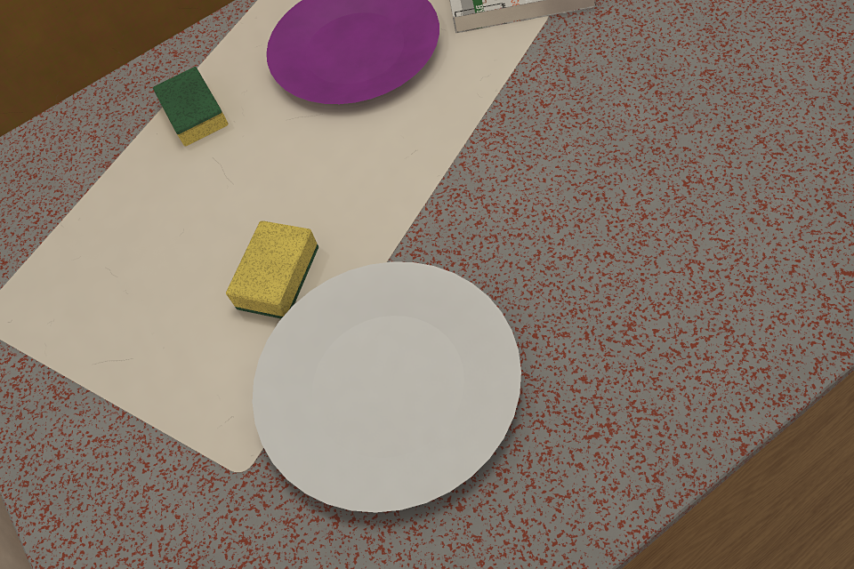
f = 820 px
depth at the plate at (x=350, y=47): 42.6 inches
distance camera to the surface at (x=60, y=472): 32.6 inches
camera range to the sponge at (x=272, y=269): 34.4 inches
